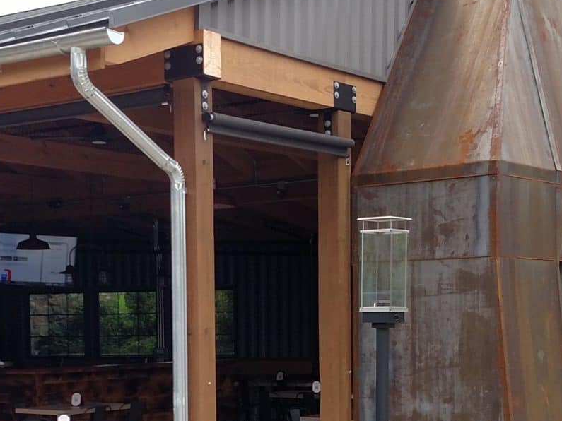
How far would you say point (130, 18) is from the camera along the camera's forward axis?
6.17m

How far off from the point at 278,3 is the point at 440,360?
2.46m

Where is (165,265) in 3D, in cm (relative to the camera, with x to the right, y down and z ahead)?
(-159, 77, 1729)

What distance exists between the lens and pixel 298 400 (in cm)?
1313

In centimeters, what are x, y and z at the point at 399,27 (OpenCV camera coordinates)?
(81, -129, 907)

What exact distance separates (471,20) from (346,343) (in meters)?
2.41

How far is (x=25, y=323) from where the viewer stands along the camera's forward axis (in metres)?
17.3

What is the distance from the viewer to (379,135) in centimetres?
857

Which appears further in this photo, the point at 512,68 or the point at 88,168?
the point at 88,168

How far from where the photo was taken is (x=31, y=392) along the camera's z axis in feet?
47.6

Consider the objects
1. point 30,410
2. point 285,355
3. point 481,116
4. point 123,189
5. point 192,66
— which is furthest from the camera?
point 285,355

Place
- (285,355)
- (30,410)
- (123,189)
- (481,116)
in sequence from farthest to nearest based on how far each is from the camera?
(285,355)
(123,189)
(30,410)
(481,116)

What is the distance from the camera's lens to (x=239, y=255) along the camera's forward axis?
1718 centimetres

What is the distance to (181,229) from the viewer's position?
701cm

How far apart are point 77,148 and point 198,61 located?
4.09 m

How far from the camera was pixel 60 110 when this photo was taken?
746cm

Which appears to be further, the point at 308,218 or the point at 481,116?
the point at 308,218

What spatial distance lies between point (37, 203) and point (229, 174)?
118 inches

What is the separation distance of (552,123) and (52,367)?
8.10 metres

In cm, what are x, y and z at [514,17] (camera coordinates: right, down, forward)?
(156, -130, 883)

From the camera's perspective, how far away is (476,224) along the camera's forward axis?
26.3ft

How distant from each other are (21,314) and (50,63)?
11.4m
